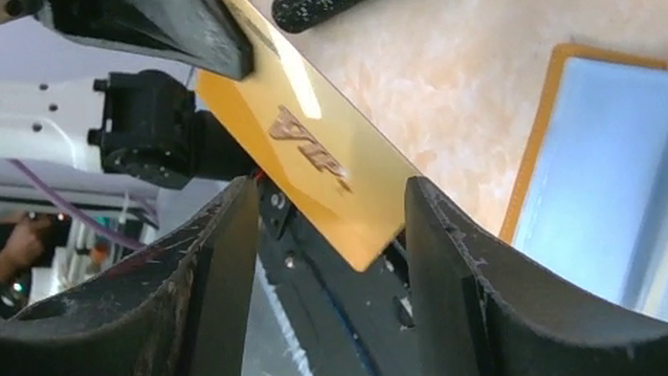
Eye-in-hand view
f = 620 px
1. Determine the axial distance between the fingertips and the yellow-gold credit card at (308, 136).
3 centimetres
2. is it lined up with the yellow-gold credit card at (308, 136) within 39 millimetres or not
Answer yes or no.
yes
